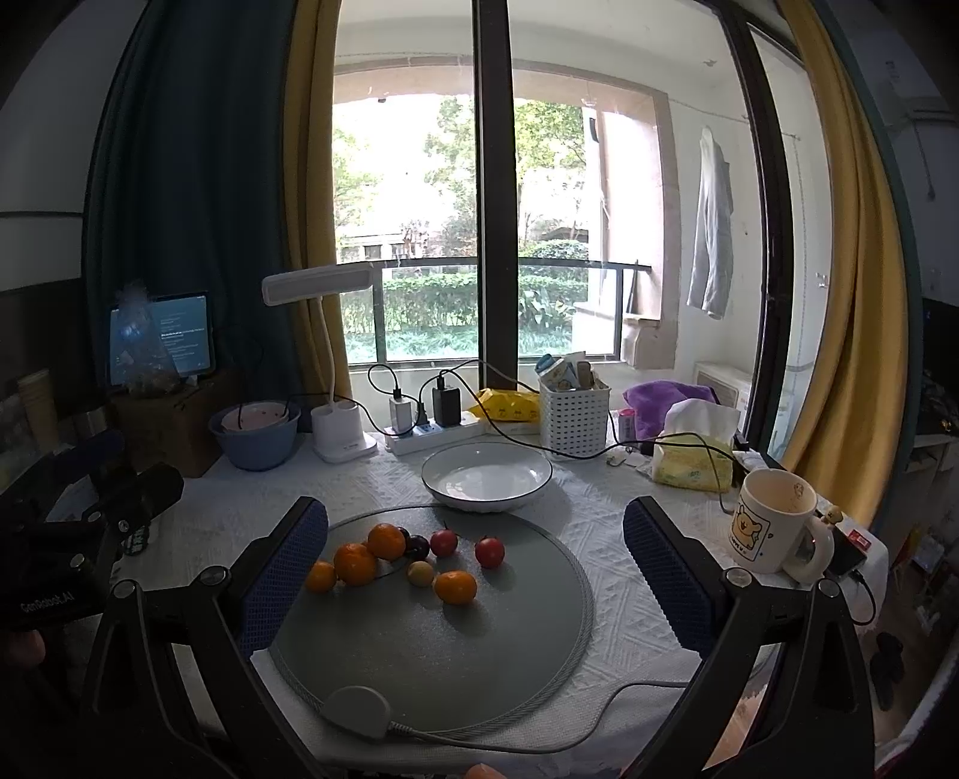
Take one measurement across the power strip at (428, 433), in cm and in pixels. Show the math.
True span ≈ 18.5 cm
Opposite edges: (385, 444), (485, 420)
Span in pixels = √((485 − 385)² + (444 − 420)²) = 103 px
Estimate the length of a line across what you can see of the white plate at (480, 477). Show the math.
True span ≈ 17.3 cm
Opposite edges: (422, 476), (551, 476)
Span in pixels = 551 − 422 = 129 px
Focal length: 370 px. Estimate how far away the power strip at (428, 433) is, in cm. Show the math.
Depth = focal length × true span ÷ span in pixels = 370 × 18.5 ÷ 103 = 66.5 cm
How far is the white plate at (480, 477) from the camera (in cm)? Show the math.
Depth = focal length × true span ÷ span in pixels = 370 × 17.3 ÷ 129 = 49.6 cm
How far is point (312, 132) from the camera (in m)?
0.441
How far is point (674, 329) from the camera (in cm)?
212.4
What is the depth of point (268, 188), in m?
0.469
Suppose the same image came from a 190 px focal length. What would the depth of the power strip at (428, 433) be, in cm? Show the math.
Depth = focal length × true span ÷ span in pixels = 190 × 18.5 ÷ 103 = 34.1 cm
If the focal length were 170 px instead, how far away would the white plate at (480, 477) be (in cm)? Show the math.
Depth = focal length × true span ÷ span in pixels = 170 × 17.3 ÷ 129 = 22.8 cm
